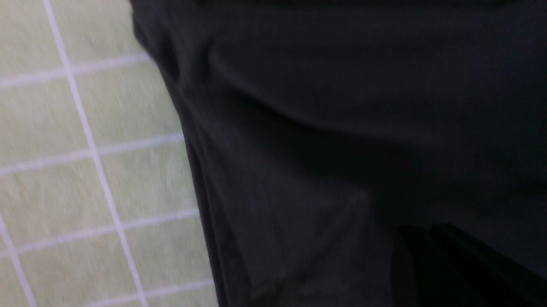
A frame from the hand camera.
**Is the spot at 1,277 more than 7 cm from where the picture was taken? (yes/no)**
yes

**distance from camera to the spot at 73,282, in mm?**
Looks like 185 mm.

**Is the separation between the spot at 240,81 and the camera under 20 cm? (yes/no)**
yes

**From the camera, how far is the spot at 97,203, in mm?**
Roughly 177 mm from the viewpoint.

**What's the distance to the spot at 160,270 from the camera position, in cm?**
Approximately 18.6 cm.

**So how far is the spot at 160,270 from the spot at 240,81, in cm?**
Roughly 9.8 cm in a straight line.

